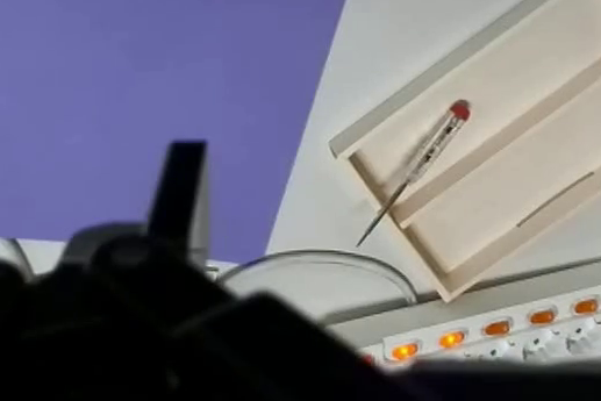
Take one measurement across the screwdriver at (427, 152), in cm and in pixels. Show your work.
Physical size: about 15.0 cm
Edges: (356, 244), (467, 102)
Apparent size = sqrt((467 - 356)^2 + (244 - 102)^2) = 180 px
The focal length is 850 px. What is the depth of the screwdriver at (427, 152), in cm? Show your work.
Depth = focal length * physical size / apparent size = 850 * 15.0 / 180 = 70.8 cm
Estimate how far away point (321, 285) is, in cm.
72.7
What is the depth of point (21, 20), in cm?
59.0
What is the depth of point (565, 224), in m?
0.753
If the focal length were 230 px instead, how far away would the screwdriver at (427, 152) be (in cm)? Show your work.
Depth = focal length * physical size / apparent size = 230 * 15.0 / 180 = 19.2 cm
